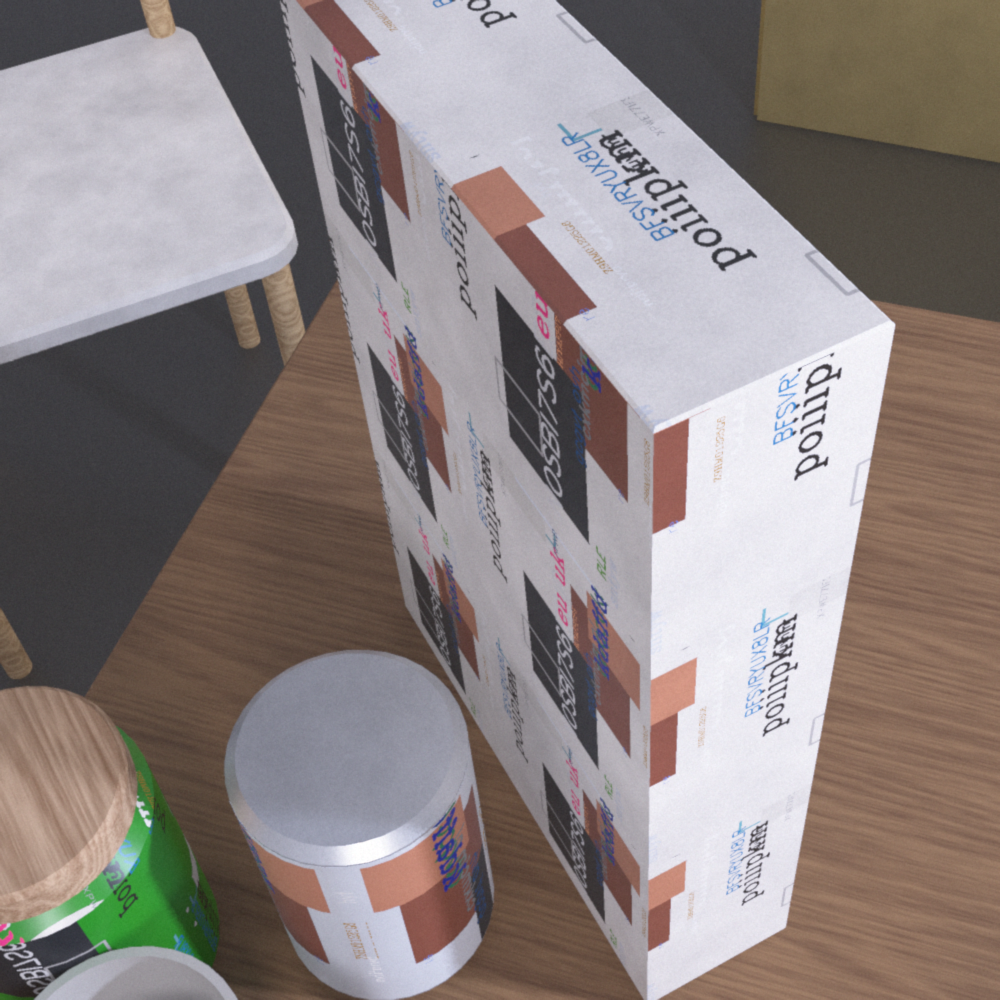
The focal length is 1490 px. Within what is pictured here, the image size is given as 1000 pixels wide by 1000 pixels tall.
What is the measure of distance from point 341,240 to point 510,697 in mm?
160

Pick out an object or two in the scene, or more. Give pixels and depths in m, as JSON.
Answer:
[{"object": "can", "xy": [365, 820], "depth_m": 0.428}]

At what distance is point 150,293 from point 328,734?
94.9cm

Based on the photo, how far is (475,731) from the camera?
22.50 inches

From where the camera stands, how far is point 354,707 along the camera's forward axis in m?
0.453

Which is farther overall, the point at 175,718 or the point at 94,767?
the point at 175,718

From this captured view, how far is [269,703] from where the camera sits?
456 millimetres

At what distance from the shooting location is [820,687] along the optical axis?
0.392 metres

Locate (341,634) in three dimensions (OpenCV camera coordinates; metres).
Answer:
(-0.065, 0.055, 0.605)

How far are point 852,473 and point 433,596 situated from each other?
248 mm

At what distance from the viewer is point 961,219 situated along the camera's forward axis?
1990 millimetres

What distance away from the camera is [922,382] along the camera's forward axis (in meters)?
0.671

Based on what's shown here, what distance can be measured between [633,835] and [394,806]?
0.228ft

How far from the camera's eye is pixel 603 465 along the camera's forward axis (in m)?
0.313

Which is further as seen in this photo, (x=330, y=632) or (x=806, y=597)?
(x=330, y=632)

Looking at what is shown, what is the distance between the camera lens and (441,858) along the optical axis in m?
0.447

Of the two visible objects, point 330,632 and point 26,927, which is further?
point 330,632

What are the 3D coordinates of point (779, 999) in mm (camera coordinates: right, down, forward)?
(94, 167, 497)
